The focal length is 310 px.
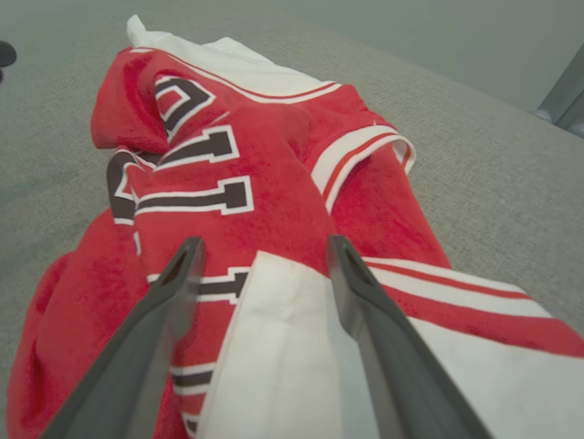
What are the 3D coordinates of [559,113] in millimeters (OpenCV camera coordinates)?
(375, -149, 465)

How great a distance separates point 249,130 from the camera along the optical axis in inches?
4.89

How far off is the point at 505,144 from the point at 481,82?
368 mm

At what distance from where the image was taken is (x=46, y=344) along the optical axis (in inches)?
3.75

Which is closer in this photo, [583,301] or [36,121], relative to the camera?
[583,301]

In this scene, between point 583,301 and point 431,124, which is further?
point 431,124

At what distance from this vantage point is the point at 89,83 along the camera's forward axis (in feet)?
0.744

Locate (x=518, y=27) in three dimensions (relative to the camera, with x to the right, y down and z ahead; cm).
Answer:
(30.2, -25.6, 43.3)

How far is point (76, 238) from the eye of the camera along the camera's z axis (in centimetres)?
14.3

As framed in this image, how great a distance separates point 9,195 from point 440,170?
0.816ft

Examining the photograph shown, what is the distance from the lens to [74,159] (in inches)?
6.88

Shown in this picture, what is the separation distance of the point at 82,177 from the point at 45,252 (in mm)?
50

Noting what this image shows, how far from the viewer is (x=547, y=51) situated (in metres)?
0.430

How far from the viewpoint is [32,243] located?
0.460 feet

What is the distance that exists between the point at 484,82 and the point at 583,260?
440mm

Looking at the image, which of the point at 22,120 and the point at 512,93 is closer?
the point at 22,120

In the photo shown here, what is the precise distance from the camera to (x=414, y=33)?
512mm
